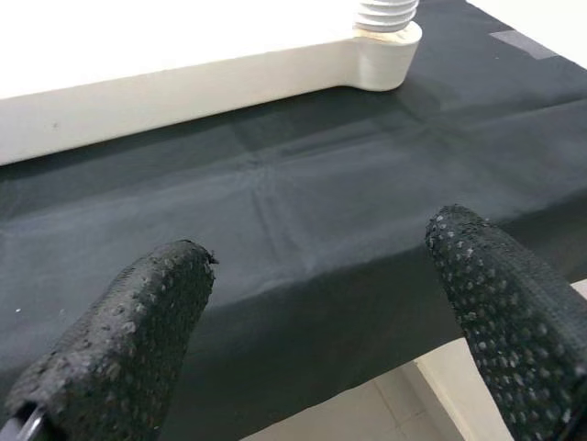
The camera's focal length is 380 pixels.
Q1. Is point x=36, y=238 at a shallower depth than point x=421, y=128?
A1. Yes

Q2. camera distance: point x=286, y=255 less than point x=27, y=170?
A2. Yes

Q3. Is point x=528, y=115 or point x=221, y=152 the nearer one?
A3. Point x=221, y=152

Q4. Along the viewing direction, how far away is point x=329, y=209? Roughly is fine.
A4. 21 centimetres

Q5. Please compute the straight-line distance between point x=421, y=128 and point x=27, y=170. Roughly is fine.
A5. 26 centimetres

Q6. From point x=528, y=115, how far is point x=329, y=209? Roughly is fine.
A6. 19 centimetres

